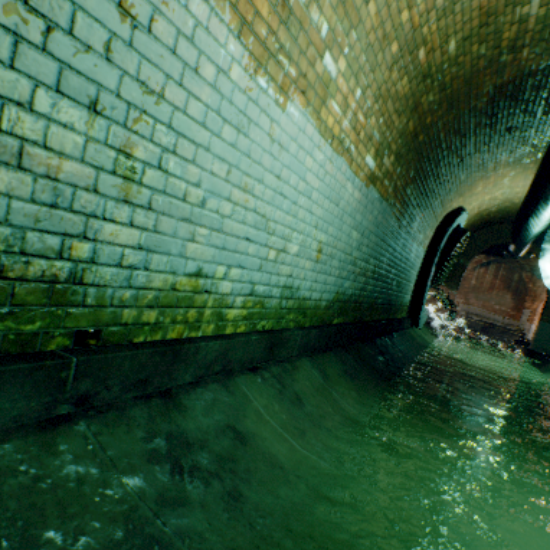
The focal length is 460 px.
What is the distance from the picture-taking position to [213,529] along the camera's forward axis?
1.81 meters

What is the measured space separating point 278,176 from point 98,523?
232 centimetres

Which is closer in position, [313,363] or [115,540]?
[115,540]

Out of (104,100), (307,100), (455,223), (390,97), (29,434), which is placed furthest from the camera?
(455,223)

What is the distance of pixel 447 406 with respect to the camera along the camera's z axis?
5.84 m

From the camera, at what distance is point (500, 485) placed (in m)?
3.49

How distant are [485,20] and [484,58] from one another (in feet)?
2.43

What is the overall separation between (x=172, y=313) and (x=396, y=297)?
23.4 ft

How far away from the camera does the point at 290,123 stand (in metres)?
3.15

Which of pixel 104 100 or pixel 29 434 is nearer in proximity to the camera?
pixel 29 434

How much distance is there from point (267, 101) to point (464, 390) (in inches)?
247

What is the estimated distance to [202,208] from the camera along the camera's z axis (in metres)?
2.57

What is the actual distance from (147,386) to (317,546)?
1.13m

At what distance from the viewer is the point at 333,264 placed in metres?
4.81

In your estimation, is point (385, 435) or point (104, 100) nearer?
point (104, 100)

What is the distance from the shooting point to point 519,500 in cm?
328

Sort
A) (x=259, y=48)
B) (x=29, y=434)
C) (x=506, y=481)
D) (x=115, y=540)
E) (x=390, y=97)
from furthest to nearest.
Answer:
(x=390, y=97)
(x=506, y=481)
(x=259, y=48)
(x=29, y=434)
(x=115, y=540)

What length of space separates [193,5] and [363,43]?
6.53 ft

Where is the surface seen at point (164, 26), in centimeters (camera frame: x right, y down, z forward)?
(-42, -97, 203)

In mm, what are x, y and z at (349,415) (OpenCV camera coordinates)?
(638, 1196, 3745)

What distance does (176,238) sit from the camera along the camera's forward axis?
2.44 m

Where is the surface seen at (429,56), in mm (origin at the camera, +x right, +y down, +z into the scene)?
(1607, -2197, 4805)

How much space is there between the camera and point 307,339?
440cm
